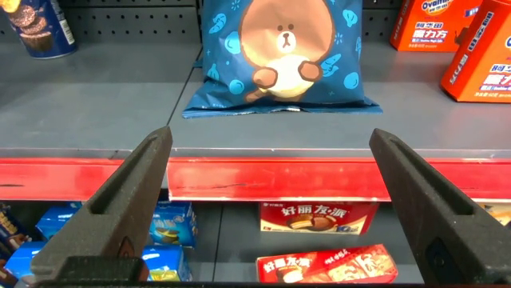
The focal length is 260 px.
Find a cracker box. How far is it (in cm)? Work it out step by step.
Pixel: (320, 217)
Endpoints: (260, 216), (372, 218)
Apparent span = sqrt((372 - 260)^2 + (218 - 216)^2) = 112 px
Actual span: about 24.5 cm
Depth = focal length * actual span / apparent span = 260 * 24.5 / 112 = 56.9 cm
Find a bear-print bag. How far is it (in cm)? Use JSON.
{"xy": [283, 50], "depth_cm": 23.9}
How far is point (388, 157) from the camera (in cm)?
10.8
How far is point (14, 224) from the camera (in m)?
0.567
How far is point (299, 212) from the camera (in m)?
0.574
